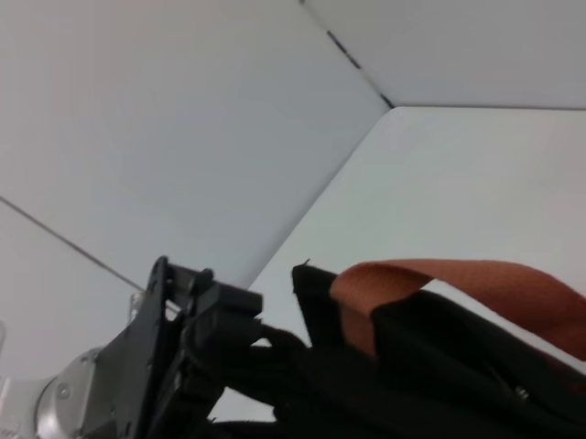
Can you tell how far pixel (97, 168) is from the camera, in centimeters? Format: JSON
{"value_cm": 63.0}
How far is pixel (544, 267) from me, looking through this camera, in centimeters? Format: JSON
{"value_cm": 42.1}
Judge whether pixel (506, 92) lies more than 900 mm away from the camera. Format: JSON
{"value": false}
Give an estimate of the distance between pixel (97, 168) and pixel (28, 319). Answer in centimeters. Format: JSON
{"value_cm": 18.6}
